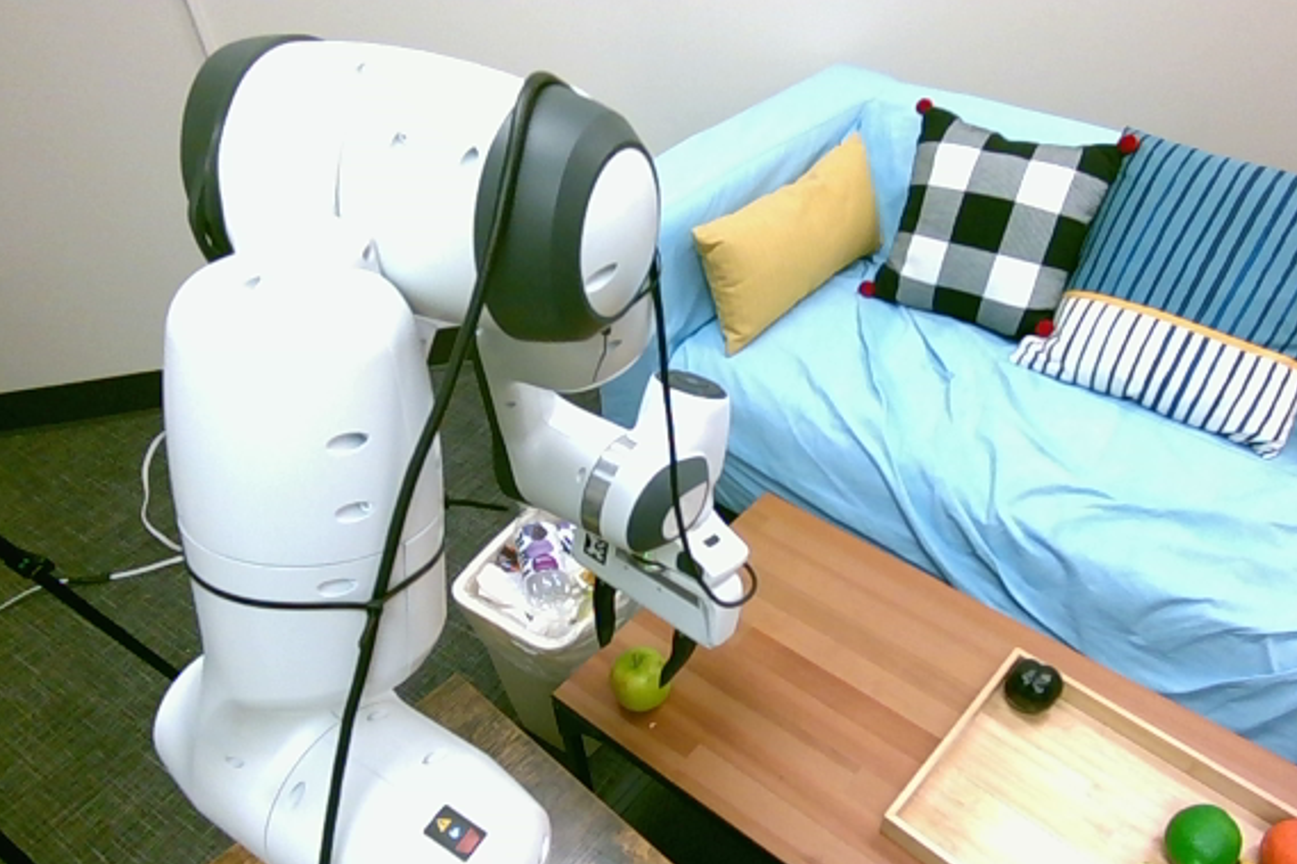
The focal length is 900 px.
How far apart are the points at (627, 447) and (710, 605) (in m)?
0.196
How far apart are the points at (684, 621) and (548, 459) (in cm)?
24.0
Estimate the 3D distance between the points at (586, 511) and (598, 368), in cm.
21.3
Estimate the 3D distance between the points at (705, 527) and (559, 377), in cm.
33.0
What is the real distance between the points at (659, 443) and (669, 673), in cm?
30.4
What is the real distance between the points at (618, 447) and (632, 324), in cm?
21.2
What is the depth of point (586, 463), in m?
0.763
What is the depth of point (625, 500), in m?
0.750
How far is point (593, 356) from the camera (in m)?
0.567
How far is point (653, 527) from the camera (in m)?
0.762
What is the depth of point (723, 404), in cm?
82.2
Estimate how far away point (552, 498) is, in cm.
78.4
